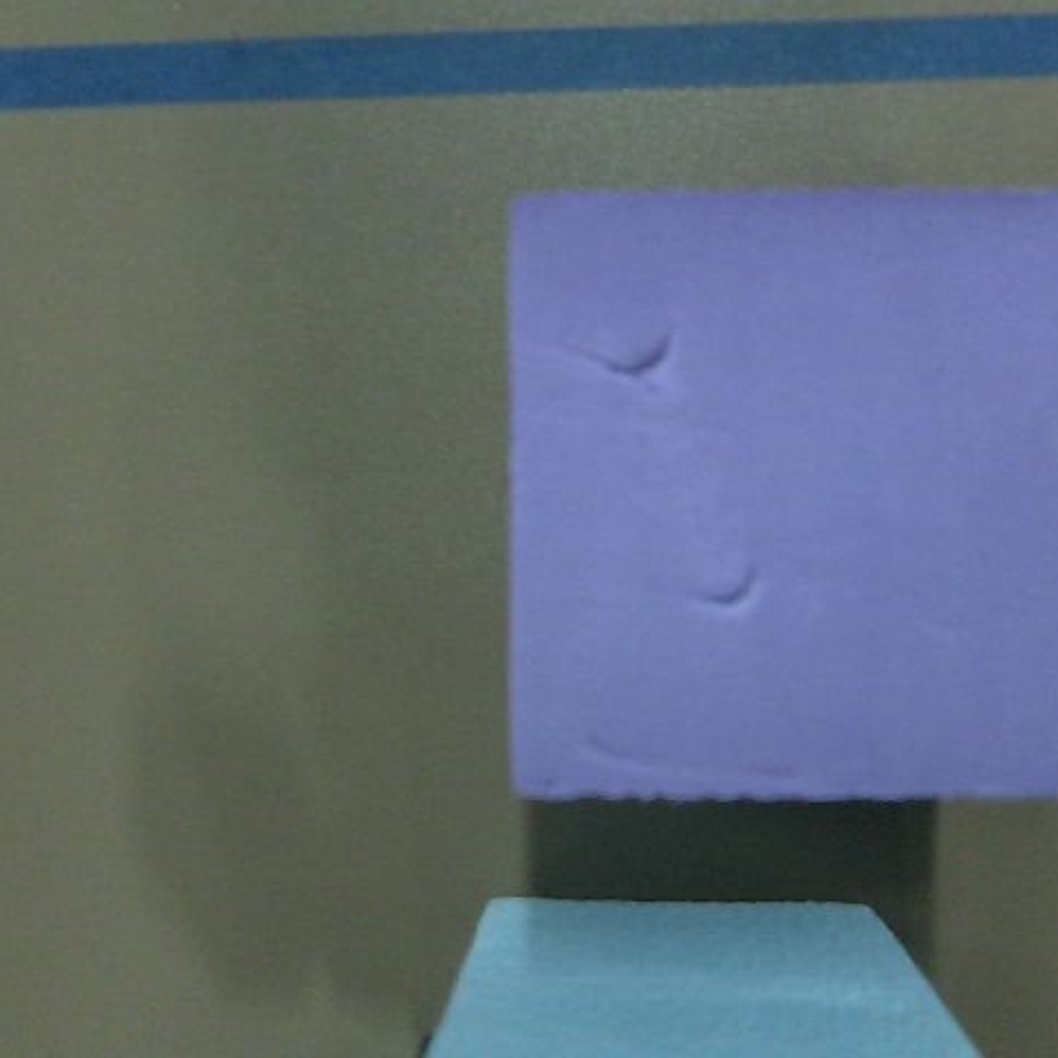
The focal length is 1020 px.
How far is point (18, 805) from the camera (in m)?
0.162
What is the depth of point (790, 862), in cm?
15.9
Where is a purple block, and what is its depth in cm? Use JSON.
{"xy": [821, 552], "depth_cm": 9.9}
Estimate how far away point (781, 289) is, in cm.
10.0
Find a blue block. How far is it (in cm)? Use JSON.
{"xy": [565, 979], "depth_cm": 12.6}
